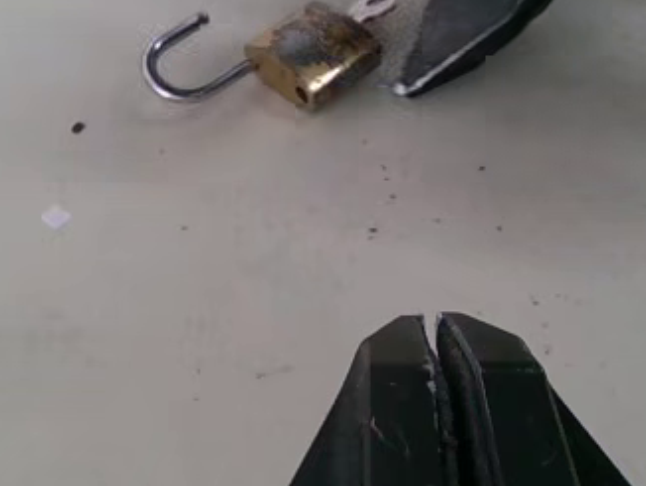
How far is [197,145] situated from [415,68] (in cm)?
5.3

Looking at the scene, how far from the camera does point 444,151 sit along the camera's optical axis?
0.172m

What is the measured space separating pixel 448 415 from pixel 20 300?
0.110 meters

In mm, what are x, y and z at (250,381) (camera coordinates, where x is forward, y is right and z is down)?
(143, -13, 26)

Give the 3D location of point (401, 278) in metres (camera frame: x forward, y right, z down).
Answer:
(0.154, 0.016, 0.007)

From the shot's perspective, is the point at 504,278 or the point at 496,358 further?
the point at 504,278

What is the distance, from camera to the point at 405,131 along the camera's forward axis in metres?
0.176

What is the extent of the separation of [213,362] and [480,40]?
0.302 ft

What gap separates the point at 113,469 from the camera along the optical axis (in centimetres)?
13.4

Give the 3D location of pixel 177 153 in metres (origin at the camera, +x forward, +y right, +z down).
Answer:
(0.178, -0.032, -0.020)

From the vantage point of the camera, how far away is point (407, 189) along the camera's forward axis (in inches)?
6.56

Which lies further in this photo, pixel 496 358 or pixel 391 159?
pixel 391 159

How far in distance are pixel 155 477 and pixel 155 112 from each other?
8.8cm

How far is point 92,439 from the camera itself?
0.138 meters

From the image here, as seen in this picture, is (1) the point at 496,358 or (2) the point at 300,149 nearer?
(1) the point at 496,358

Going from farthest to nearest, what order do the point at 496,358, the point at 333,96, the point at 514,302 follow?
the point at 333,96 → the point at 514,302 → the point at 496,358

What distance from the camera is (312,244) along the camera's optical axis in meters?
0.161

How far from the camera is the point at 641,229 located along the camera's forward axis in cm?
15.6

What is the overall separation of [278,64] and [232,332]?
68 mm

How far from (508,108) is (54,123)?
0.344 feet

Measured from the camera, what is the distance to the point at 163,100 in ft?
0.617

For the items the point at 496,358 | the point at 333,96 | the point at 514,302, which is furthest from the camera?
the point at 333,96

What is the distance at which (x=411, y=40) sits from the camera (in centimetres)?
19.3
